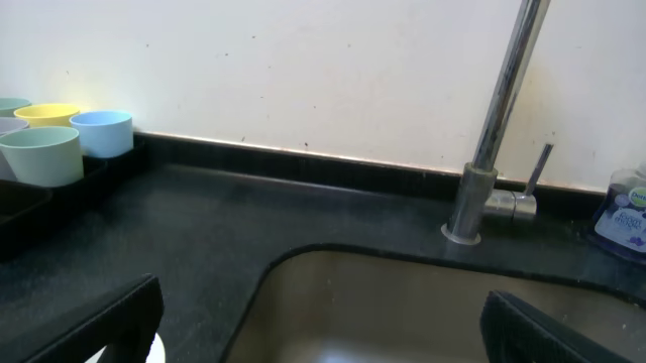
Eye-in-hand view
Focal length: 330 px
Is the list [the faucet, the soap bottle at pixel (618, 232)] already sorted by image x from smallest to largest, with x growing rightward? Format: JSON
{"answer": "yes"}

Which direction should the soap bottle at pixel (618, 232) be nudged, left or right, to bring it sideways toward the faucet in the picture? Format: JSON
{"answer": "left"}

